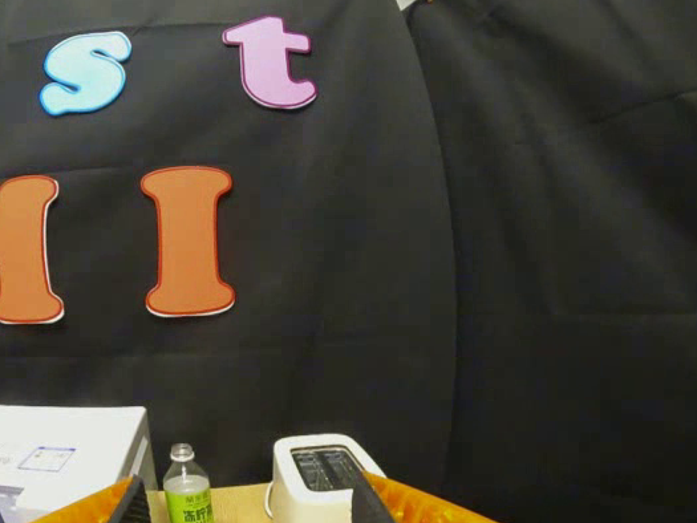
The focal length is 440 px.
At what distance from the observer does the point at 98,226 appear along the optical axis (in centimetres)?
65.5

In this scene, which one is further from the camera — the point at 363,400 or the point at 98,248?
the point at 363,400

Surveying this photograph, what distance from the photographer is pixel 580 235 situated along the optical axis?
68.6cm

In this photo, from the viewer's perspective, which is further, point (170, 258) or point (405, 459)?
point (405, 459)

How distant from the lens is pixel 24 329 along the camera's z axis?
58.7 cm

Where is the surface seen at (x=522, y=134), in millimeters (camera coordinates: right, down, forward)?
(370, -292, 793)

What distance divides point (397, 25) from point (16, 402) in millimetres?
1294

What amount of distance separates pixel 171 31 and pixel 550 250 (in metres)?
0.896

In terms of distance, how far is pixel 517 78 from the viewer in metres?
0.790

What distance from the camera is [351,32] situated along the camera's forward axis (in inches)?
35.73

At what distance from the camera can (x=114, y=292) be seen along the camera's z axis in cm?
65.6

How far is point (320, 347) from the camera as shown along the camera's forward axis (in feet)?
2.577

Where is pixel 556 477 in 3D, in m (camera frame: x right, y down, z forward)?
(0.421, 0.428, 0.633)

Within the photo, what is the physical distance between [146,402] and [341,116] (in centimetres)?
75.1

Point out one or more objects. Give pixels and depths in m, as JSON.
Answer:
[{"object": "small green-labelled bottle", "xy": [189, 518], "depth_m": 0.406}, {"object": "white toaster", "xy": [312, 502], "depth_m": 0.392}]

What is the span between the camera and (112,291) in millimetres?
655

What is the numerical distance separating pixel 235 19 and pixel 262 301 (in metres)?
0.701

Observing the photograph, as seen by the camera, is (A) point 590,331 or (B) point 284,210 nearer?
(A) point 590,331
